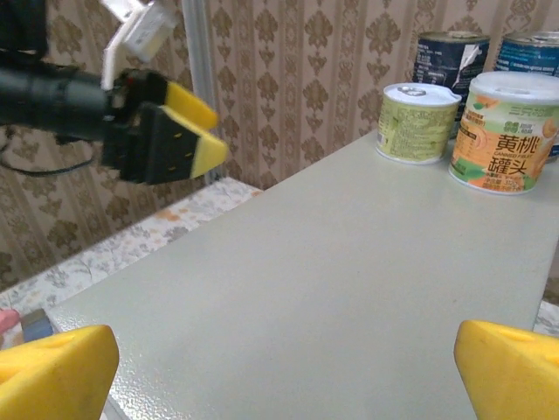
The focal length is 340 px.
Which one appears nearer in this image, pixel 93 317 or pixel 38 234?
pixel 93 317

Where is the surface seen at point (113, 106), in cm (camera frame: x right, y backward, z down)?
(-13.2, -26.5, -8.1)

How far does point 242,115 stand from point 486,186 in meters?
0.76

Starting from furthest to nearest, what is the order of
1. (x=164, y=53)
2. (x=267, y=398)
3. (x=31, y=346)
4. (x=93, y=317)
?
(x=164, y=53) → (x=93, y=317) → (x=267, y=398) → (x=31, y=346)

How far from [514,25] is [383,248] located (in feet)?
1.66

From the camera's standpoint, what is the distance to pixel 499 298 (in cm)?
19.5

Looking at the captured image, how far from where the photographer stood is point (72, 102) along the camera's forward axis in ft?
0.87

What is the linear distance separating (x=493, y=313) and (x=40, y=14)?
1.185ft

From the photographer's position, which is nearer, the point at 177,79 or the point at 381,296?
the point at 381,296

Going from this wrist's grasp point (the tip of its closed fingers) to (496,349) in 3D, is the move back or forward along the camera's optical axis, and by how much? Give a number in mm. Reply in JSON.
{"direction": "back", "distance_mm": 17}

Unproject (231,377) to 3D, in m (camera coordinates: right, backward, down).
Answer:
(-0.024, -0.157, 0.077)

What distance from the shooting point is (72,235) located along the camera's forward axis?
2.693 feet

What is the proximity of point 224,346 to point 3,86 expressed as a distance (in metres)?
0.25

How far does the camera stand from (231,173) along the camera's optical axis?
109.5cm

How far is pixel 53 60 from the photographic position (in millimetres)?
672

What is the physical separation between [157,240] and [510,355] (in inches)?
32.04

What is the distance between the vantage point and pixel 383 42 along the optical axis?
641mm

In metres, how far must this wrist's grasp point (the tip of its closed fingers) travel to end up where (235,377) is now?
0.08

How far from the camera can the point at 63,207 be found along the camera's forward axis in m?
0.78

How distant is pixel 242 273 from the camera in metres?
0.21

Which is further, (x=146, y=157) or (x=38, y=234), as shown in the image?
(x=38, y=234)

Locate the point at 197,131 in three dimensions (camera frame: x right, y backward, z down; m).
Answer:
(-0.066, -0.266, -0.061)

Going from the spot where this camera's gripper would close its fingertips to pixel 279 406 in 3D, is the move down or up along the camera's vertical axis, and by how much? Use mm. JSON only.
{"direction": "down", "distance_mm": 49}

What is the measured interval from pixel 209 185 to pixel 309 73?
512mm

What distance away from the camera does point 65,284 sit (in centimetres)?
68.5

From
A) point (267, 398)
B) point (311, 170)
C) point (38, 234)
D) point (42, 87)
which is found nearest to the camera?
point (267, 398)

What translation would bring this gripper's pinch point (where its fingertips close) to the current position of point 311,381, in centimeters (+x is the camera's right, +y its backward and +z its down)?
(1.2, -6.2, 4.3)
